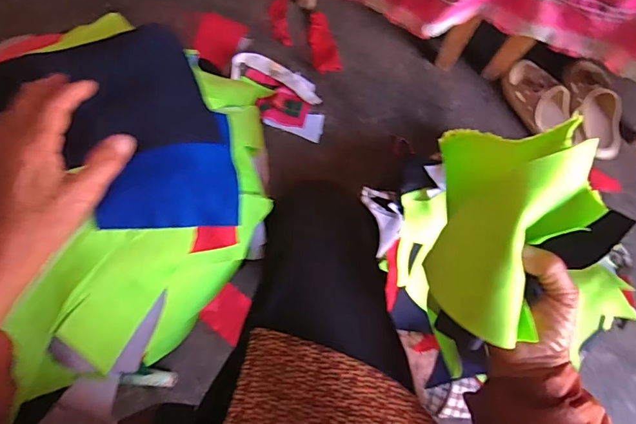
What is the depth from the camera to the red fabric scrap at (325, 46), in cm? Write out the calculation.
Edges: (314, 11), (328, 72)
Physical size across the view ≈ 14.2 cm
Size in the image = √((328 − 314)² + (72 − 11)²) = 63 px
Focal length ≈ 440 px
Depth = focal length × physical size ÷ size in the image = 440 × 14.2 ÷ 63 = 99.2 cm
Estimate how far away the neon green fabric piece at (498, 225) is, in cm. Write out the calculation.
Edges: (531, 136), (503, 348)
Physical size across the view ≈ 16.5 cm
Size in the image = √((531 − 503)² + (348 − 136)²) = 214 px
Depth = focal length × physical size ÷ size in the image = 440 × 16.5 ÷ 214 = 33.9 cm
